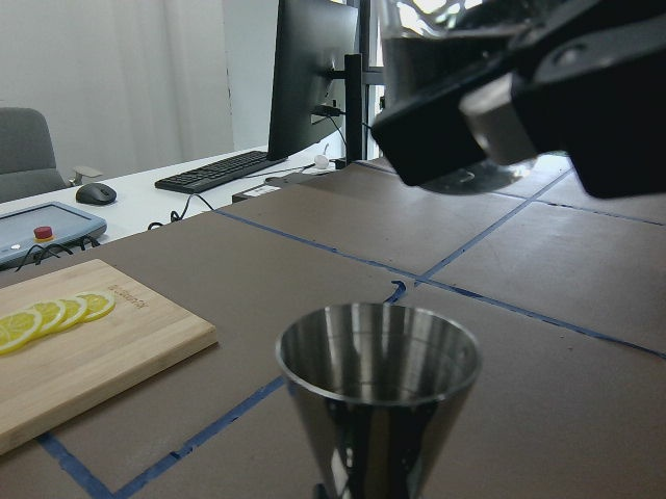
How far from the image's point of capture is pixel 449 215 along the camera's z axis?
31.28 inches

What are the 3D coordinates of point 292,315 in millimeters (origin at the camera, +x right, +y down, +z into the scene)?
(-43, 66, 507)

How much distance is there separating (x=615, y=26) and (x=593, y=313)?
0.491 m

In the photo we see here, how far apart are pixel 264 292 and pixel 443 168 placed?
451 mm

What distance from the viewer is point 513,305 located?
1.735ft

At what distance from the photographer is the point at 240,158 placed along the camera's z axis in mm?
1520

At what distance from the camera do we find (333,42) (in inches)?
44.01

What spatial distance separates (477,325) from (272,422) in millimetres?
235

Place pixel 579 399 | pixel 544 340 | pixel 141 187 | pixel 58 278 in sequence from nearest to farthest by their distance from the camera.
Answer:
pixel 579 399, pixel 544 340, pixel 58 278, pixel 141 187

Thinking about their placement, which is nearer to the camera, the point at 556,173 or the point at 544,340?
the point at 544,340

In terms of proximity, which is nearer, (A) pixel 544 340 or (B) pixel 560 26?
(B) pixel 560 26

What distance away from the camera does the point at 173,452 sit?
0.336 metres

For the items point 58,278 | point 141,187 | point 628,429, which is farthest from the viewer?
point 141,187

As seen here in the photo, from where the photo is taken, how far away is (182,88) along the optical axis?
245.7 centimetres

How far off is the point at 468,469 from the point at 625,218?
2.079 ft

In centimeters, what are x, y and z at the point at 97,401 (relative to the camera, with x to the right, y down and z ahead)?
(-18.5, 11.7, 37.8)

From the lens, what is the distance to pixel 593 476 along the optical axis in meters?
0.320

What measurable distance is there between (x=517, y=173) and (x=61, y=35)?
2.739 metres

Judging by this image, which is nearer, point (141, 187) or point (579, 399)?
point (579, 399)

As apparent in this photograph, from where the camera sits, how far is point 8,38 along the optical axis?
212.9 cm

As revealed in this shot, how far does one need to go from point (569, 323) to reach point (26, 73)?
2.557m

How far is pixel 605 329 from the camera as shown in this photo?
48.6cm

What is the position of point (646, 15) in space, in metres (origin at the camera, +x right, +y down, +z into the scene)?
(0.058, -0.044, 0.089)
